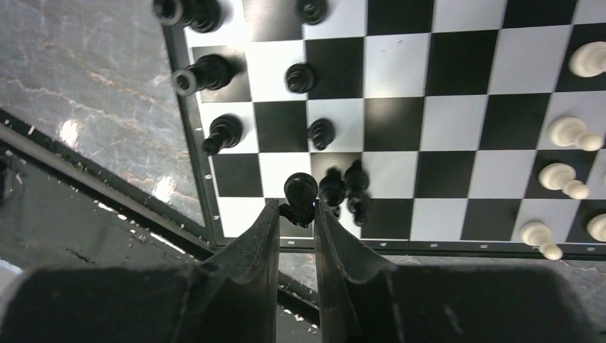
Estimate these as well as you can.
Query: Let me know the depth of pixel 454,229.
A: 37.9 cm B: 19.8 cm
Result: B
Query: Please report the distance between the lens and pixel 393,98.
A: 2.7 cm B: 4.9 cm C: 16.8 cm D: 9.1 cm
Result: C
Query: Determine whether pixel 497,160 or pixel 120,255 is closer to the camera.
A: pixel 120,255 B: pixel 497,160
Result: B
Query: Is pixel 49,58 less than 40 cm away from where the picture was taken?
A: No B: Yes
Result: B
